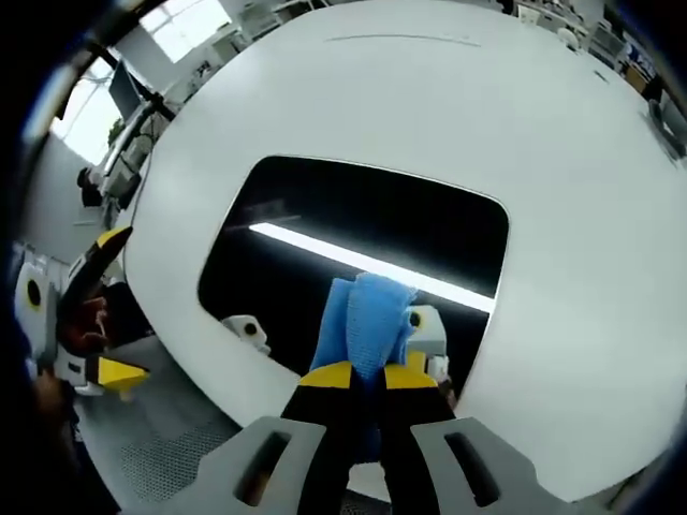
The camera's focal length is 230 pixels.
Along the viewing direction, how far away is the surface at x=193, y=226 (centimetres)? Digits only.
20.6

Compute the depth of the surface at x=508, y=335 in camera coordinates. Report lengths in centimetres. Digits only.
11.7

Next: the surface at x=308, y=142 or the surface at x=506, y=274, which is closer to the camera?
surface at x=506, y=274

